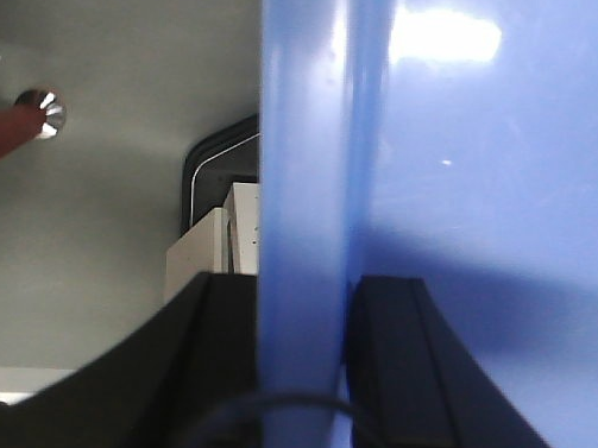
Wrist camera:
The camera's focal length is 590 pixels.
how far apart point (157, 39) and point (278, 416)
(Unit: centimetres) Just the number.
95.6

Tell me the distance from the viewpoint to point (200, 101). (Unit: centimetres) Just the number.
102.2

Point (46, 199) or point (277, 391), farther from camera?
point (46, 199)

I'd like to know the distance between point (200, 101) and point (414, 393). (Unit: centimetres) Just the number.
99.1

